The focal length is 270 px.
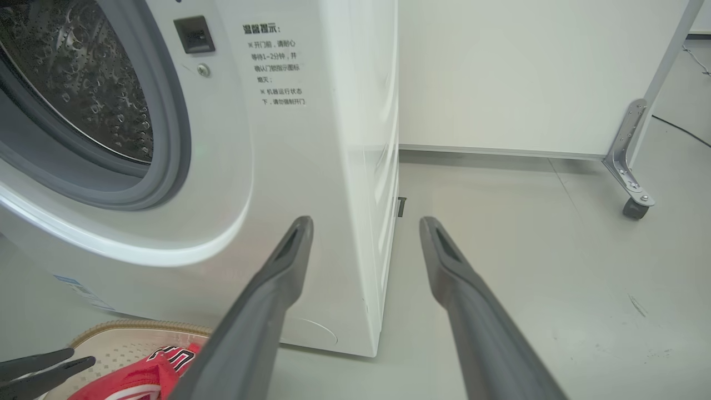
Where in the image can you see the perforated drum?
[78,83]

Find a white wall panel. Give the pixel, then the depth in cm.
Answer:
(500, 73), 64.8 cm

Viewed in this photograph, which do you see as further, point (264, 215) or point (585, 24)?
point (585, 24)

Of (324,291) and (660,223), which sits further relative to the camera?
(660,223)

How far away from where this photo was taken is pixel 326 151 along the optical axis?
186 mm

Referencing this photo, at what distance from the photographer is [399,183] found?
2.657ft

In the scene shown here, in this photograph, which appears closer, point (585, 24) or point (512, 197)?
point (585, 24)

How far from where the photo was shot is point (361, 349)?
0.402m

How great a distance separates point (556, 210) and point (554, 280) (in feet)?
0.753

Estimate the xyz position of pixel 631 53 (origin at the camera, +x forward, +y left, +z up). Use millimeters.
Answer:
(555, -602, 318)

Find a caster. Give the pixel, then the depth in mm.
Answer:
[633, 208], 621 mm

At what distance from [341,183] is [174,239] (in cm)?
25.5

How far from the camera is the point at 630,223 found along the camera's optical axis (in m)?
0.628

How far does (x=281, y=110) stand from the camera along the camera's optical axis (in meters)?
0.172

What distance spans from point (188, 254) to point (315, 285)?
0.161m

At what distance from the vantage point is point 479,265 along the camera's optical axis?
1.875ft

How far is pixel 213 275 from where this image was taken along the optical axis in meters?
0.329

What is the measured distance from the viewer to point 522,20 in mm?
568

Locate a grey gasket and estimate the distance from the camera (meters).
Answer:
[167,167], 0.245 meters

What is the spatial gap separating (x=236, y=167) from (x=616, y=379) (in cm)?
60.6

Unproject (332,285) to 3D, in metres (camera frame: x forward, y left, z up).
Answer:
(0.297, 0.024, -0.093)
